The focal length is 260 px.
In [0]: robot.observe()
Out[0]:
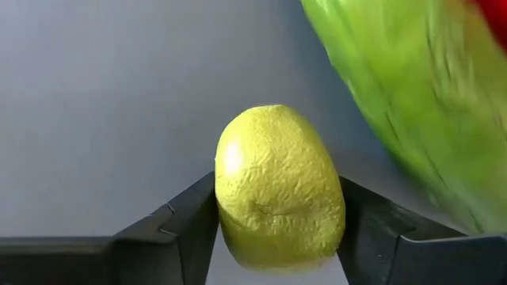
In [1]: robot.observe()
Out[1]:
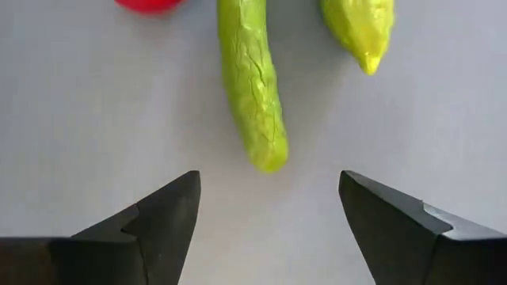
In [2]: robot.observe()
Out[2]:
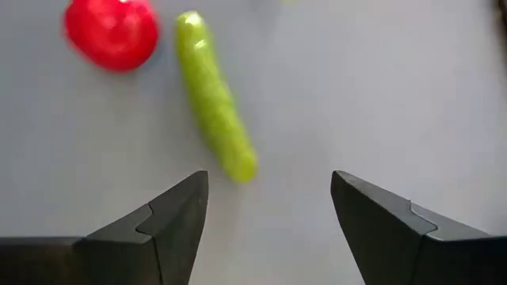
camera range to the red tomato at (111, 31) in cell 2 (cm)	19.0
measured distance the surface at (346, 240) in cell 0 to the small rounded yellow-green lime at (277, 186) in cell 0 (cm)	3.1
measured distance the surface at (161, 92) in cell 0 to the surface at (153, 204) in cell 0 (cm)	5.4
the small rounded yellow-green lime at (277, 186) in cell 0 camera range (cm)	7.4
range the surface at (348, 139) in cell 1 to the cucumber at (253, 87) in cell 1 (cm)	11.2
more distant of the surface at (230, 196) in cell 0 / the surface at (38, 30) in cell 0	surface at (38, 30) in cell 0
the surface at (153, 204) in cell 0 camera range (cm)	12.3
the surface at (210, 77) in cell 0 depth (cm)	11.3
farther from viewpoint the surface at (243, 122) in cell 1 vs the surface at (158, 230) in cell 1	surface at (243, 122) in cell 1
